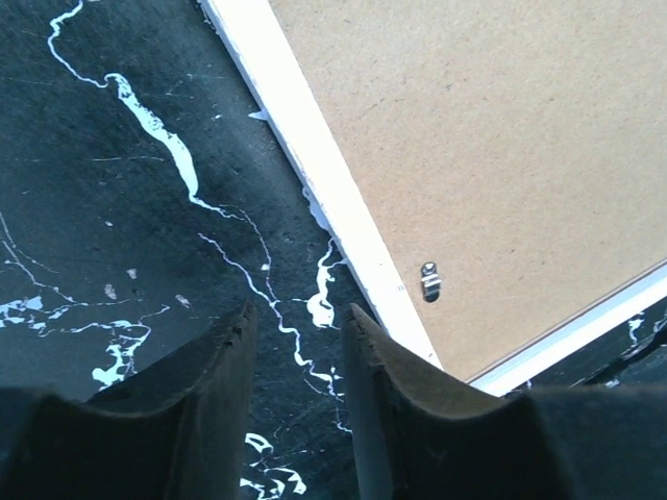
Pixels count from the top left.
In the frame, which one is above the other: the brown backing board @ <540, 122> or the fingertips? the brown backing board @ <540, 122>
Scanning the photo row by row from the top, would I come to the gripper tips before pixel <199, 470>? yes
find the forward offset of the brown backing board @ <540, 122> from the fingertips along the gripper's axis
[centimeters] approximately 8 centimeters
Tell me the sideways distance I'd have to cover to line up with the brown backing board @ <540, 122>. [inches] 4 inches to the right
